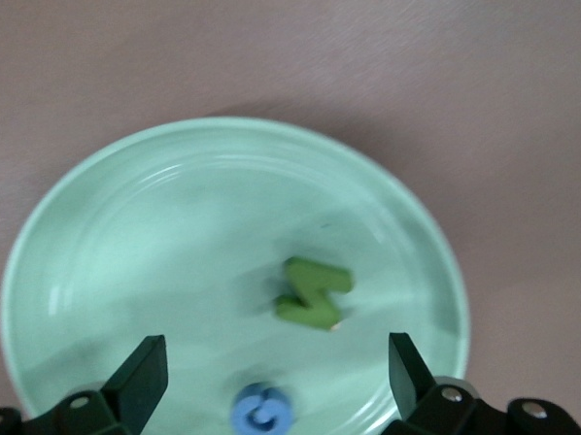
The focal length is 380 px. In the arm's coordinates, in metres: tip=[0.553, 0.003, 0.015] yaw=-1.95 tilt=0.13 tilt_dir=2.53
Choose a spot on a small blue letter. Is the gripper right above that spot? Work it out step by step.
Small blue letter: at (262, 409)
Going straight down, the gripper lands at: (280, 319)
Offset right in the image: about -0.010 m
Offset up in the image: about -0.048 m
Image right, in the arm's axes = (cos(yaw), sin(yaw)) = (cos(-1.95), sin(-1.95)) = (-0.370, -0.929)
Image up, in the arm's axes = (-sin(yaw), cos(yaw)) = (0.929, -0.370)
Move = offset right * image right + offset up * image up = -0.010 * (-0.370, -0.929) + (-0.048) * (0.929, -0.370) = (-0.041, 0.027) m
New position = tip + move = (0.553, 0.003) + (-0.041, 0.027) = (0.512, 0.030) m
Distance to move = sqrt((-0.041)^2 + 0.027^2) = 0.049 m
Lined up (within 0.02 m)? 0.049 >= 0.02, so no
